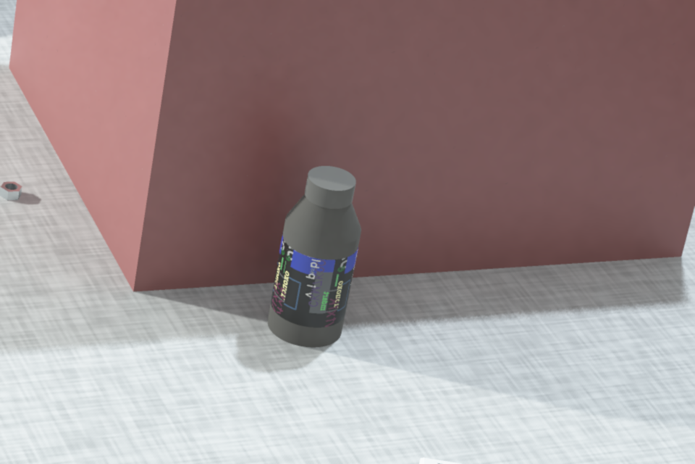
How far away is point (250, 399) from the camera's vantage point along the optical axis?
167.9cm

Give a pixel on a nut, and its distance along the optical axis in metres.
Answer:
[11, 191], 1.832 metres

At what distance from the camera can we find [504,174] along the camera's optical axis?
1823mm

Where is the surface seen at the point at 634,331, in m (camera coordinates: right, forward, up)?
(0.189, 1.822, -0.065)

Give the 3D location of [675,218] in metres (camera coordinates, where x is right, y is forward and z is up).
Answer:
(0.225, 1.898, 0.009)

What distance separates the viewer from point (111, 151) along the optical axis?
1.789 meters

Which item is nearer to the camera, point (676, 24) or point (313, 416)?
point (313, 416)

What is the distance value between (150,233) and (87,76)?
141 millimetres

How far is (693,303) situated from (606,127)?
0.136 meters

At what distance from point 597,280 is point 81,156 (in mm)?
357

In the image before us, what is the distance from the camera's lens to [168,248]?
1754 millimetres

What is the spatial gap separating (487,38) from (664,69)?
13.8 cm

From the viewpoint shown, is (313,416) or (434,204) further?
(434,204)

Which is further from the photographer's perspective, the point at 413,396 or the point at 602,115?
the point at 602,115

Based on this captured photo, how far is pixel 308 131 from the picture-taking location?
1.746m

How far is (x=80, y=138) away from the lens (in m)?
1.847

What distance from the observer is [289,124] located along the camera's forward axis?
5.701 feet

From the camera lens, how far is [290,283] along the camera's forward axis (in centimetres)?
172.2
